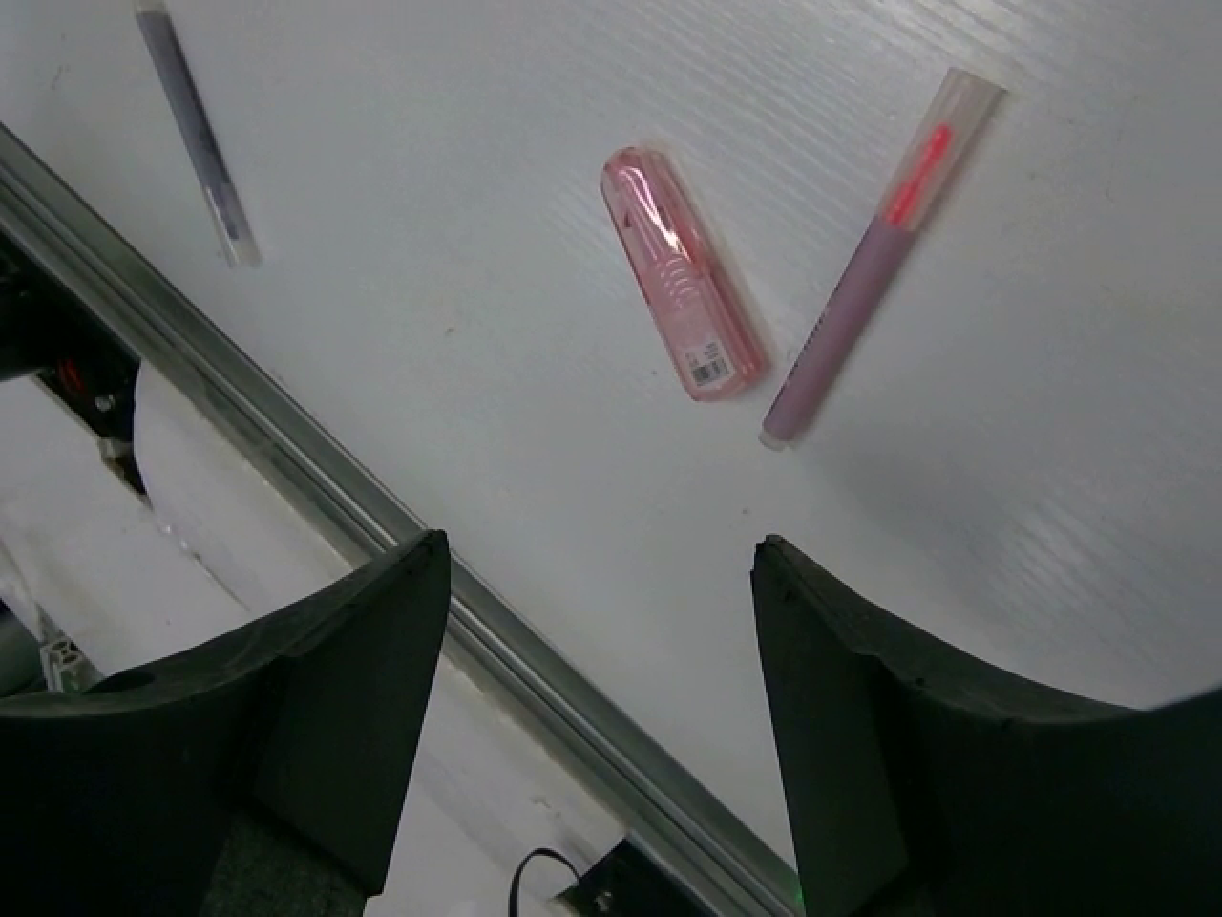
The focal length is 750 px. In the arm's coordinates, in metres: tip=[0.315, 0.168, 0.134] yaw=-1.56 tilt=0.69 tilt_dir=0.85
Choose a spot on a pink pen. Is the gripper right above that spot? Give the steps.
Pink pen: at (965, 100)
Spot straight below the gripper: (796, 389)
Gap right in the picture ≈ 0.035 m
Gap up in the picture ≈ 0.082 m
Picture right, in the arm's axes = (cos(yaw), sin(yaw)) = (cos(-1.56), sin(-1.56)) = (0.011, -1.000)
Picture up, in the arm's axes = (-sin(yaw), cos(yaw)) = (1.000, 0.011)
Move = gap right · picture right + gap up · picture up = 0.035 · (0.011, -1.000) + 0.082 · (1.000, 0.011) = (0.082, -0.034) m
Target = tip + move = (0.315, 0.168) + (0.082, -0.034) = (0.397, 0.134) m
Length of the move = √(0.082² + (-0.034)²) = 0.089 m
Lined up (within 0.02 m)? 0.089 ≥ 0.02, so no
